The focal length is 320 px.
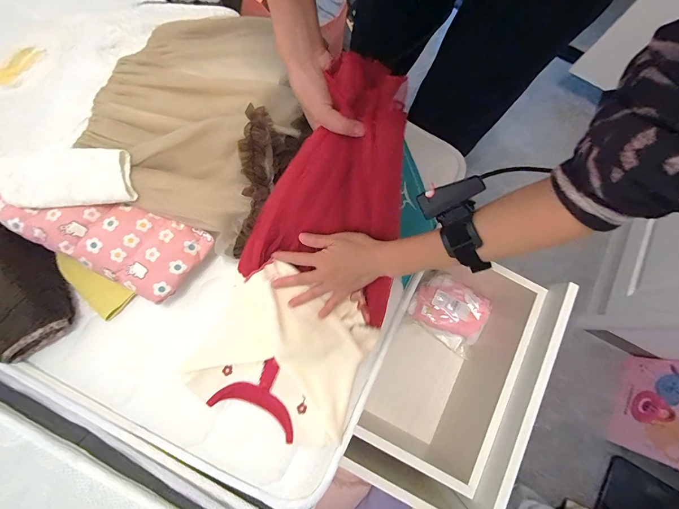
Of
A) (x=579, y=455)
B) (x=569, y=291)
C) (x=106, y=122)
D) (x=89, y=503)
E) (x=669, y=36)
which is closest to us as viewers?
(x=669, y=36)

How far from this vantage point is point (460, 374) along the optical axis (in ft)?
2.791

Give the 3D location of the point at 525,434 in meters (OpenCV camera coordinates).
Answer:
(0.335, 0.325, 0.574)

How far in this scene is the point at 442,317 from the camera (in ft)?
2.757

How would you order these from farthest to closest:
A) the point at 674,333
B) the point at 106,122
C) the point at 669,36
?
the point at 674,333, the point at 106,122, the point at 669,36

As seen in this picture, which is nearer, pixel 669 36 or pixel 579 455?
pixel 669 36

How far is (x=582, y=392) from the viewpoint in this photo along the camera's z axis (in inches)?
38.39

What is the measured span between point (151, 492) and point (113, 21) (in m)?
0.707

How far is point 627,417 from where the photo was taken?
91.4 cm

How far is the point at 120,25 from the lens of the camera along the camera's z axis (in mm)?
517

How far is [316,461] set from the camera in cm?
46.6

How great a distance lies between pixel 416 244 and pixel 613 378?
3.417ft

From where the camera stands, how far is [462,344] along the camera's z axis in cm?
85.2

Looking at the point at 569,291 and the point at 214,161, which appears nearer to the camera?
the point at 214,161

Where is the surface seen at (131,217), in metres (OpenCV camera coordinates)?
(-0.299, -0.053, 0.456)

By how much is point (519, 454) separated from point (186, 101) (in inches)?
31.38

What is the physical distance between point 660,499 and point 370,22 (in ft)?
4.832

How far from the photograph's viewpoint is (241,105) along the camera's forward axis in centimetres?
45.2

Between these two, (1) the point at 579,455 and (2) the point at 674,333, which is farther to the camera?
(1) the point at 579,455

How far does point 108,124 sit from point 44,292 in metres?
0.252

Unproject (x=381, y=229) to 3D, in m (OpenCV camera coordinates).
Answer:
(0.052, -0.031, 0.396)

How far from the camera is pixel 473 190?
34.3 centimetres

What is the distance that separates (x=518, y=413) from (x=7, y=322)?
2.750 ft
